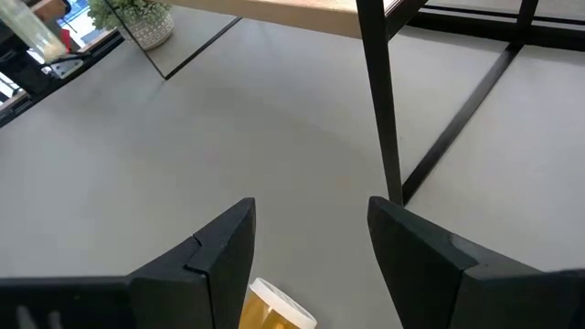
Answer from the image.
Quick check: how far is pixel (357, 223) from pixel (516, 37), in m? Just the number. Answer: 0.232
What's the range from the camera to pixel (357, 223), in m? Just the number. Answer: 0.227
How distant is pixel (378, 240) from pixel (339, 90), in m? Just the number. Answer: 0.246
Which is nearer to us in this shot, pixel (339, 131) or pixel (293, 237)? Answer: pixel (293, 237)
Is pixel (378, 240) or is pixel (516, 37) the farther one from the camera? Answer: pixel (516, 37)
